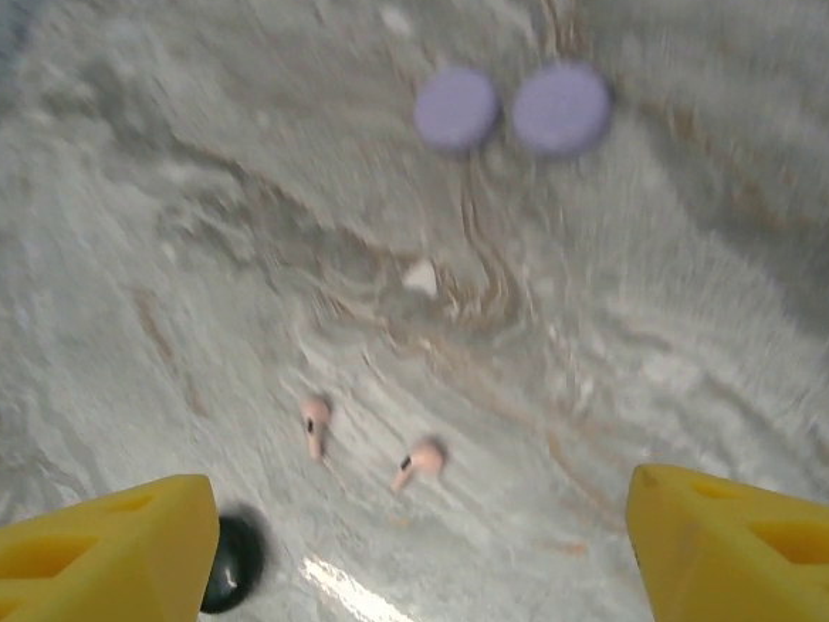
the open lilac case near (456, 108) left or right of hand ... right
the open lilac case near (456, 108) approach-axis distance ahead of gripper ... 9.7 inches
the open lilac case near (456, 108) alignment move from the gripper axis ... right: 0.9 inches, up: 1.2 inches
